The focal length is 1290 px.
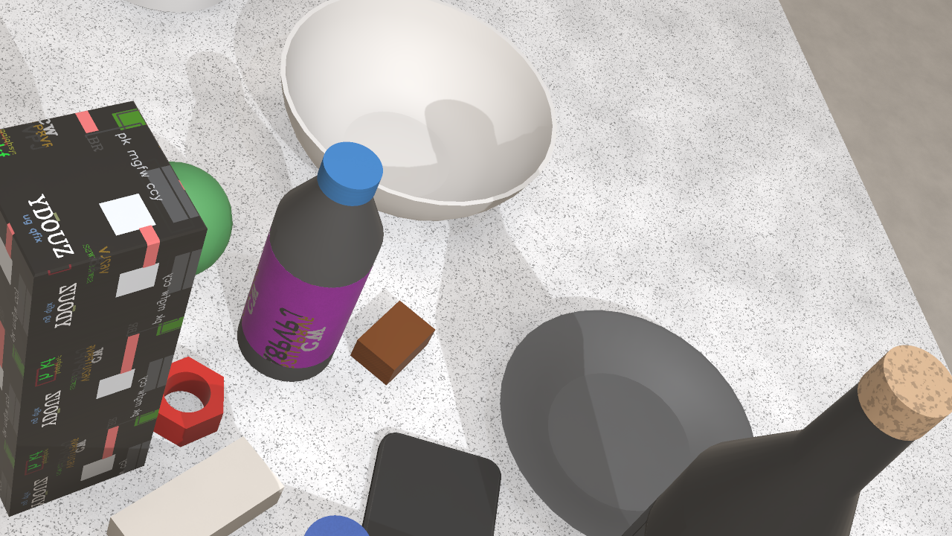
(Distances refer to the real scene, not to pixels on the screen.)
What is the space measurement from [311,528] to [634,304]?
1.219 ft

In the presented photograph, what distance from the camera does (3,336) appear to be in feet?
1.768

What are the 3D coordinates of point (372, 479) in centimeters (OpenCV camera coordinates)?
(-5.7, 11.6, 70.5)

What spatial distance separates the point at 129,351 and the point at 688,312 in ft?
1.375

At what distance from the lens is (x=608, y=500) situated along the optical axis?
2.448ft

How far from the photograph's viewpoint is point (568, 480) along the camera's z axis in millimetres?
744

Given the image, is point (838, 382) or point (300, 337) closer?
point (300, 337)

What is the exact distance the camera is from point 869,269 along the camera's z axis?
944 millimetres

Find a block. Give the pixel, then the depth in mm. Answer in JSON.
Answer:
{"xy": [392, 342], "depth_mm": 746}

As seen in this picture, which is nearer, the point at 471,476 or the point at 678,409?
the point at 471,476

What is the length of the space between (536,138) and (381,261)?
0.438 feet

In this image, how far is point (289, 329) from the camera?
0.688 m

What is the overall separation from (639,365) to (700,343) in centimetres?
6.1

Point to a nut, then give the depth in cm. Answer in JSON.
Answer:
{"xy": [201, 388], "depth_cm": 69.5}

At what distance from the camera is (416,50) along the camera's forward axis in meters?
0.879

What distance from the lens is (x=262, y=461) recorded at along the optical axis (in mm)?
672

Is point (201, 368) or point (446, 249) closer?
point (201, 368)

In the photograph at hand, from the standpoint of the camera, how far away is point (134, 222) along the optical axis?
50.5cm

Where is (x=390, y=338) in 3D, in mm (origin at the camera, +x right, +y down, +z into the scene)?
(-50, 41, 747)
